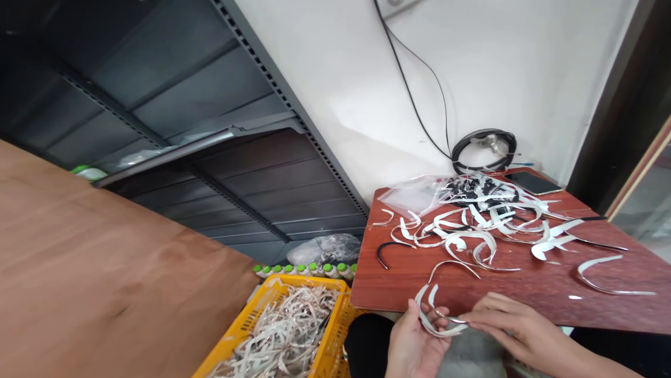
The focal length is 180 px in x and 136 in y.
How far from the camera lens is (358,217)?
102.6cm

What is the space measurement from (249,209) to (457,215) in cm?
113.1

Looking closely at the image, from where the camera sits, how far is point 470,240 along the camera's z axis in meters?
0.426

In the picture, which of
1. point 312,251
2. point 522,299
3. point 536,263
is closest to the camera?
point 522,299

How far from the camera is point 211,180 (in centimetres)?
110.9

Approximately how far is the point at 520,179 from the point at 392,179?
1.598ft

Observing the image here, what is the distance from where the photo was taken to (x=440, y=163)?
0.675 meters

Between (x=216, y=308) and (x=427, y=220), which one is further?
(x=216, y=308)

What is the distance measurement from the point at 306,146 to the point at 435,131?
1.556ft

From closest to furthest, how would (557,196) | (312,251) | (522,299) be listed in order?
(522,299) < (557,196) < (312,251)

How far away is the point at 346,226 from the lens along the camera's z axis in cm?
112.7

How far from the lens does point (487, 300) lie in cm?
24.1

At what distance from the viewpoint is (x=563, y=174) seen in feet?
1.652

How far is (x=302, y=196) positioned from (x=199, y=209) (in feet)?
3.472

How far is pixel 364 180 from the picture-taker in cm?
87.2

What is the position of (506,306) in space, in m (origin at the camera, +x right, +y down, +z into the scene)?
(0.235, 0.216, 0.220)

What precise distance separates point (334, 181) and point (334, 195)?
0.117 meters

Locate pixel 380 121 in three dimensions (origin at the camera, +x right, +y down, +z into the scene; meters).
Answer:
(0.159, -0.314, 0.635)

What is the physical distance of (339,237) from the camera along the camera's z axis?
114.8 cm

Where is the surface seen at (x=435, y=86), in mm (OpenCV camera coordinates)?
(284, -385, 492)

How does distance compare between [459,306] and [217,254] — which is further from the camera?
[217,254]

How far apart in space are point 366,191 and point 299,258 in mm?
640

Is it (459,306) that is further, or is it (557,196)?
(557,196)
